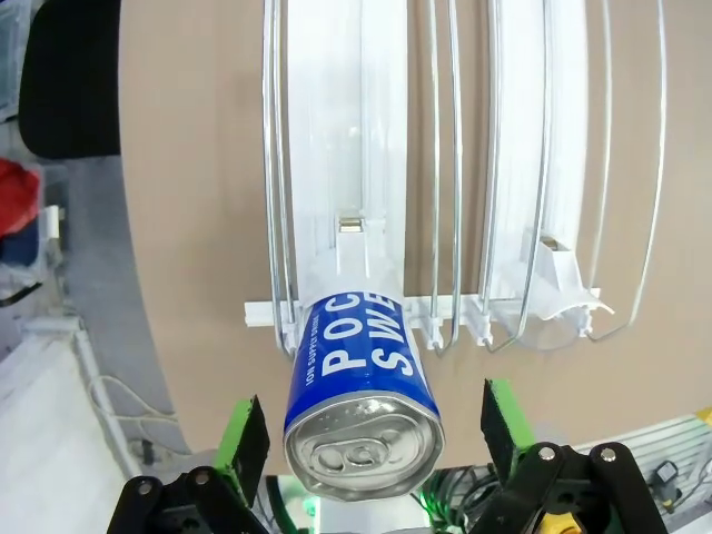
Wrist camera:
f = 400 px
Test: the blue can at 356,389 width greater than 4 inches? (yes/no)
No.
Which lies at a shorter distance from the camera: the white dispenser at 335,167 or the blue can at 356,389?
The blue can sits closer.
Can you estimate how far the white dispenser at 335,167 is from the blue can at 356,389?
It's about 0.137 metres.
